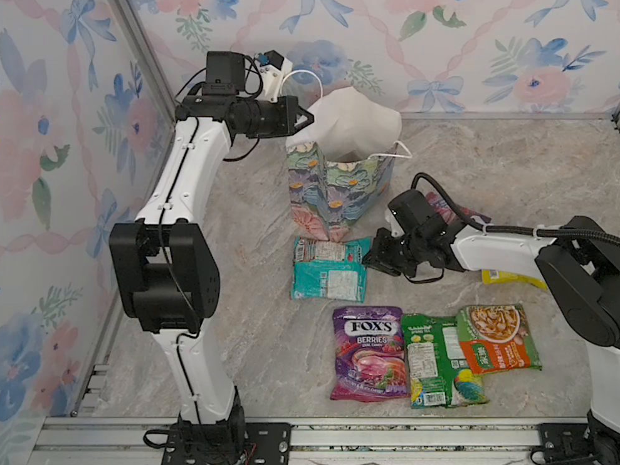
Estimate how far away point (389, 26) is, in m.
1.073
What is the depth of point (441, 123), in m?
1.220
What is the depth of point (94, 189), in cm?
92.2
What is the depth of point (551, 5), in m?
1.033
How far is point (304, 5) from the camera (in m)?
1.028
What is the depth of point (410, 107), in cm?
125.4
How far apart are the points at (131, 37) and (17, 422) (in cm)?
74.7
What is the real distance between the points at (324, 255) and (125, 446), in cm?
45.2
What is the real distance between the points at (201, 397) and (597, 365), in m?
0.514
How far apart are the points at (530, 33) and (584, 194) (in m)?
0.391
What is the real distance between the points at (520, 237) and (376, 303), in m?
0.392
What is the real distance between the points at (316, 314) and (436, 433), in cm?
29.2
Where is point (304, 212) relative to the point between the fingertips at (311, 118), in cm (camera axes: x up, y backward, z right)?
-18.8, -9.9, -2.8
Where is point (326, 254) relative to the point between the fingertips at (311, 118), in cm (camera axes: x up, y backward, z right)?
-26.8, -5.8, 2.2
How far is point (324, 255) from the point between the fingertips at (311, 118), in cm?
27.6
